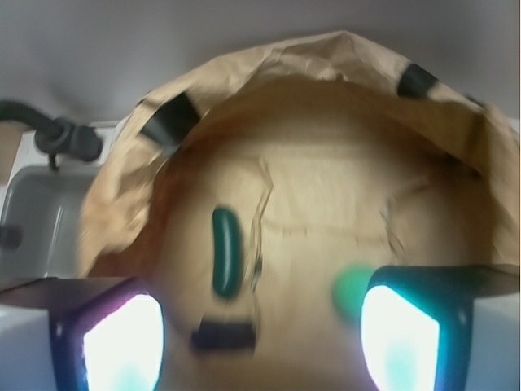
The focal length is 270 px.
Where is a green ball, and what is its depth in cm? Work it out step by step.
Pixel: (350, 287)
Endpoints: (341, 317), (357, 265)
Apparent span = sqrt((357 - 341)**2 + (317 - 265)**2) = 54 px
Real span ~ 4.1 cm
Depth = focal length * real span / apparent span = 270 * 4.1 / 54 = 20.5 cm
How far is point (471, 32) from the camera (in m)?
0.149
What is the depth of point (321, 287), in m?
0.209
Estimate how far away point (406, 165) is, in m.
0.213
